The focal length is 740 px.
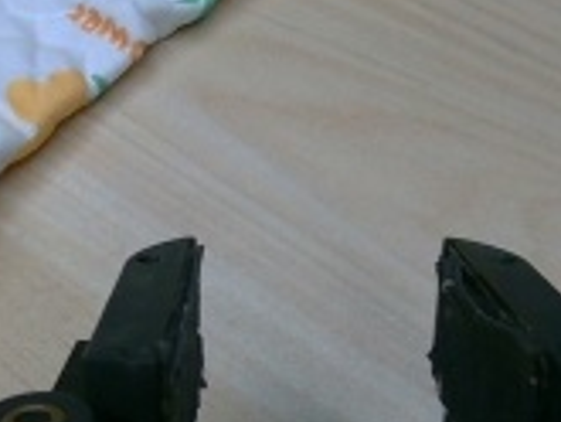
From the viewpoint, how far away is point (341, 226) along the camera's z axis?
5.94 inches

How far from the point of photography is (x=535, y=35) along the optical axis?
18.8cm

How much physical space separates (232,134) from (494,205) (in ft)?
0.189

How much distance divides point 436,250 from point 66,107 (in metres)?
0.082

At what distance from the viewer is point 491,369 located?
7.9cm

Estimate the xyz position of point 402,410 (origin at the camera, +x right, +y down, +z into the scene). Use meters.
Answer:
(0.021, 0.035, 0.130)

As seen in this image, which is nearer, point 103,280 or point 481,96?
point 103,280

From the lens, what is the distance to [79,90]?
15.7 centimetres

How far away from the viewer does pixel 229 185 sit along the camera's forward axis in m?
0.155

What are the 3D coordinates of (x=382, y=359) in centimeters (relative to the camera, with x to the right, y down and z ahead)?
(1.9, 2.7, 13.5)

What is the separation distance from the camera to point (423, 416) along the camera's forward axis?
5.09 inches

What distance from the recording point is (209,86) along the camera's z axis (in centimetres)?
17.0

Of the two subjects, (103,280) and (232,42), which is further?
(232,42)

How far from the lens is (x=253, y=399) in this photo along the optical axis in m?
0.128

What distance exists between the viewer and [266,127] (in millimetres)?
165

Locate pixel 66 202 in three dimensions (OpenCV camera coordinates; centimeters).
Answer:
(-4.4, -0.2, 14.9)

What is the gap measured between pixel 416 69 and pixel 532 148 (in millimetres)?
33

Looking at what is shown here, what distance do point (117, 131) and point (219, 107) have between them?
0.023 meters
